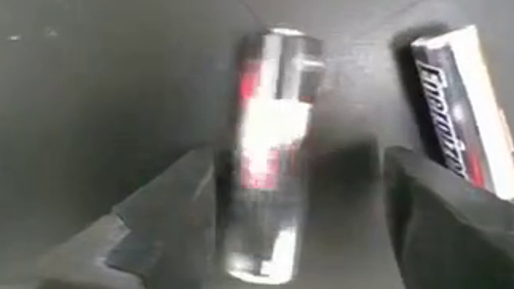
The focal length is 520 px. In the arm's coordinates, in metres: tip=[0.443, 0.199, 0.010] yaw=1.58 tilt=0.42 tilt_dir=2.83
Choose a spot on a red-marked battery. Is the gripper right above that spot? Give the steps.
Red-marked battery: pixel (265, 152)
Going straight down, the gripper lands at: (287, 166)
Error right in the picture ≈ -0.004 m
Error up in the picture ≈ 0.003 m
Picture right, in the arm's axes = (cos(yaw), sin(yaw)) = (cos(1.58), sin(1.58)) = (-0.009, 1.000)
Picture up, in the arm's axes = (-sin(yaw), cos(yaw)) = (-1.000, -0.009)
Move = error right × picture right + error up × picture up = -0.004 × (-0.009, 1.000) + 0.003 × (-1.000, -0.009) = (-0.003, -0.004) m
New position = tip + move = (0.443, 0.199) + (-0.003, -0.004) = (0.440, 0.195) m
Distance to move = √((-0.003)² + (-0.004)²) = 0.005 m
Lined up (within 0.02 m)? 0.005 < 0.02, so yes
